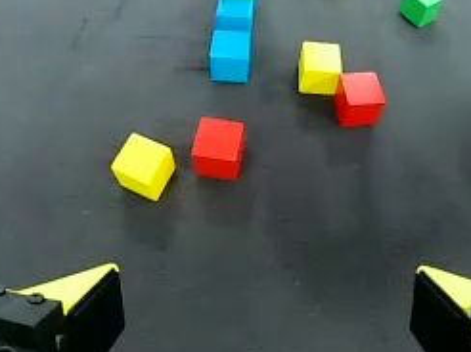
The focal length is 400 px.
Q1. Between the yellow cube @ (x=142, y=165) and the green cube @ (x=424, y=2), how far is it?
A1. That's roughly 296 mm.

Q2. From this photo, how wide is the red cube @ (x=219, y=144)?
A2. That'd be about 32 mm.

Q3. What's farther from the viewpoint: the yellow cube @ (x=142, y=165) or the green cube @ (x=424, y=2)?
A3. Probably the green cube.

